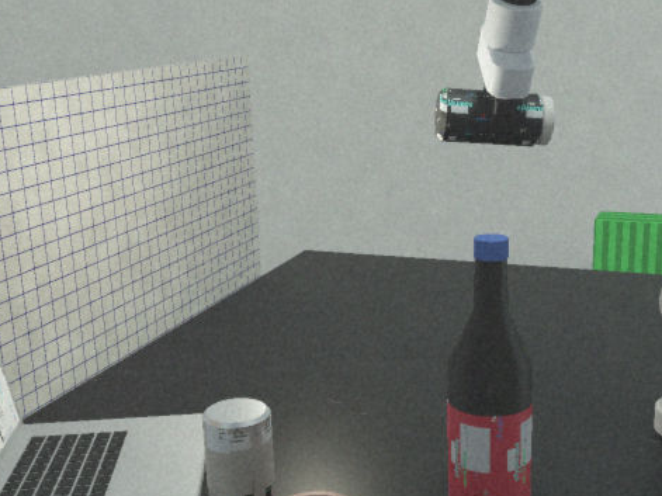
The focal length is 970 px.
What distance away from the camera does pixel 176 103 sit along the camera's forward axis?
175.1 cm

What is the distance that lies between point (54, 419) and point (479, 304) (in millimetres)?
648

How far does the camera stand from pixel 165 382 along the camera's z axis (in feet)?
4.415

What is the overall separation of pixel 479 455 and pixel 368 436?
0.320 meters

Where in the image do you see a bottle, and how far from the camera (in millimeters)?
(489, 422), 837 millimeters

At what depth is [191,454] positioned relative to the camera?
110.0 centimetres

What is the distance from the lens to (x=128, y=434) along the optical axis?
1159 millimetres

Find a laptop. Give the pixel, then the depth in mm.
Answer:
(3,468), 1088 mm

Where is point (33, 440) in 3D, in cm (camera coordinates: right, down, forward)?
(-34.9, 22.6, 115.3)

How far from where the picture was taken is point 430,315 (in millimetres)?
1583

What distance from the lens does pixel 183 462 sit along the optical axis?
1.081 meters

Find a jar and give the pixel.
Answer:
(475,117)

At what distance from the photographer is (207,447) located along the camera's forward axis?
933 mm

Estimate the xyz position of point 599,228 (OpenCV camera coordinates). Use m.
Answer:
(0.593, -0.044, 2.123)

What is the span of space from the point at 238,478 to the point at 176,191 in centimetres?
92.0

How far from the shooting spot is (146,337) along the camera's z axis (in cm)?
170.5

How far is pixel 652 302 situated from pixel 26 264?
3.257ft
